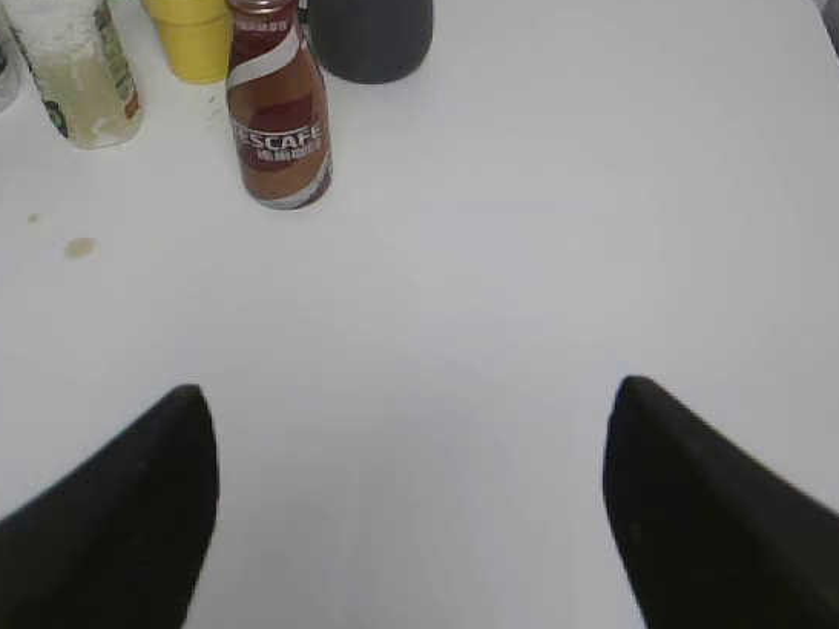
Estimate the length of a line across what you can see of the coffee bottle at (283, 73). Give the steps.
True size ~ 4.9 cm
Edges: (227, 80), (319, 70)
Apparent size = sqrt((319 - 227)**2 + (80 - 70)**2) = 93 px
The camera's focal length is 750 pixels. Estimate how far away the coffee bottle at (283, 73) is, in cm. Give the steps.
Distance from the camera = focal length * true size / apparent size = 750 * 4.9 / 93 = 39.5 cm
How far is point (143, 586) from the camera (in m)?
0.091
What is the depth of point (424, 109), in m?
0.519
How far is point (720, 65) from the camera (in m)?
0.557
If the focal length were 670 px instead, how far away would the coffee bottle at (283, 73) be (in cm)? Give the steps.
Distance from the camera = focal length * true size / apparent size = 670 * 4.9 / 93 = 35.3 cm
